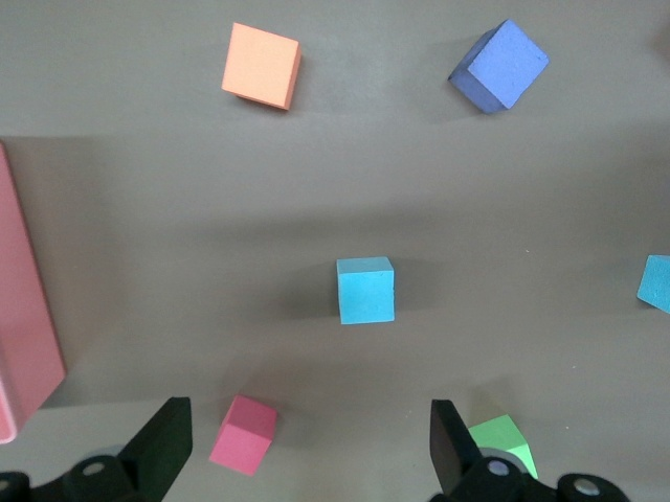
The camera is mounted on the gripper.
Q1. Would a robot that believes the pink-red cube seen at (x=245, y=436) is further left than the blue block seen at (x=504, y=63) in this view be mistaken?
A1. no

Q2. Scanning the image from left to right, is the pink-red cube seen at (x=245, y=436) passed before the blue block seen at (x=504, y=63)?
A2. yes

